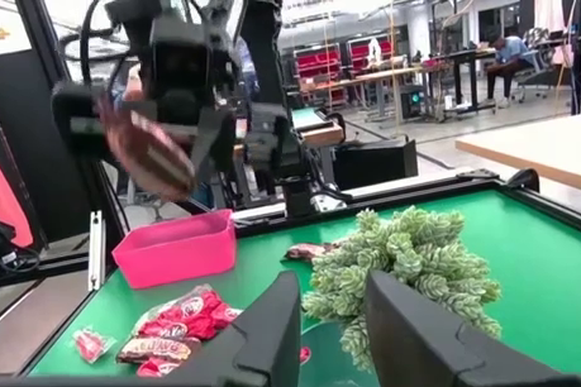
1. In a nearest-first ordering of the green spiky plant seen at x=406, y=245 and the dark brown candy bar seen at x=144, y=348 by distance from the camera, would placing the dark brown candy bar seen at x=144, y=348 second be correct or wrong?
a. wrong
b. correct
b
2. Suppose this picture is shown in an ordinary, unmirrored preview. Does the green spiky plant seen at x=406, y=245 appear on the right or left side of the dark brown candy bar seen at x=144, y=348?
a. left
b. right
b
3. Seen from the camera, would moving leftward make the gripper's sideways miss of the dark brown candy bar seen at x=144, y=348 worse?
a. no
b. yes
a
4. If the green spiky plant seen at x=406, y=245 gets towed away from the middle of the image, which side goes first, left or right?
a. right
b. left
a
